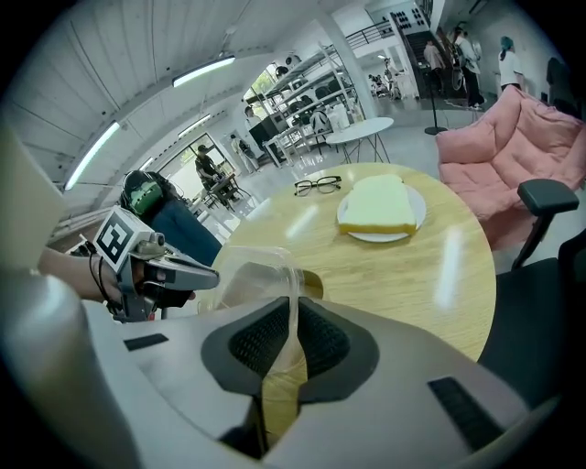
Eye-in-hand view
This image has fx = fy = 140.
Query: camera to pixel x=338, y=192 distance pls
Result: Around 0.319 metres.
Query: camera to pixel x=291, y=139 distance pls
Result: Around 3.170 metres.
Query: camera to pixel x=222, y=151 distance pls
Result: Around 4.394 metres.
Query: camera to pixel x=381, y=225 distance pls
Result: Around 0.172 metres.
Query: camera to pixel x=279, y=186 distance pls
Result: Around 2.583 metres.
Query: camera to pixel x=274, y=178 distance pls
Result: Around 3.123 metres.
